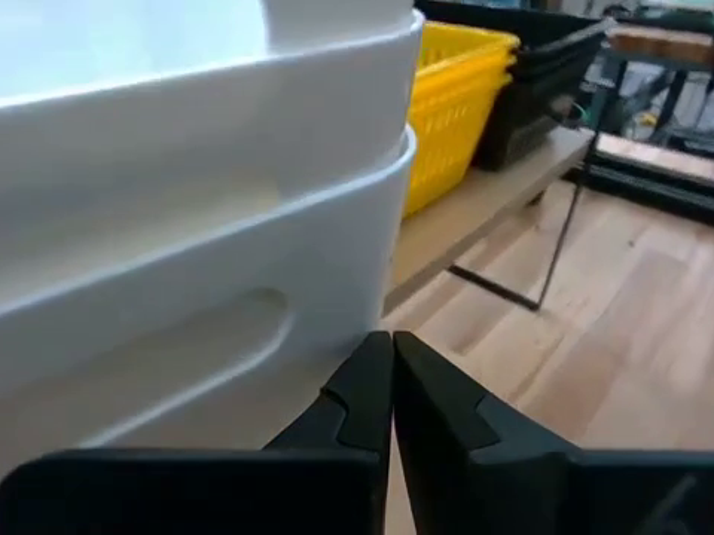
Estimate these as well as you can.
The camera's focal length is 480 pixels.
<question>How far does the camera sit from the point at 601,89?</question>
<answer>About 60.4 in.</answer>
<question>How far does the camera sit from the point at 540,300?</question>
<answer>About 16.1 in.</answer>
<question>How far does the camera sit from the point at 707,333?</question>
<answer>About 14.8 in.</answer>
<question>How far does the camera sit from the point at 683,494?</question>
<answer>About 1.4 in.</answer>
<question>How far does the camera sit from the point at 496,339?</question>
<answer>About 14.6 in.</answer>
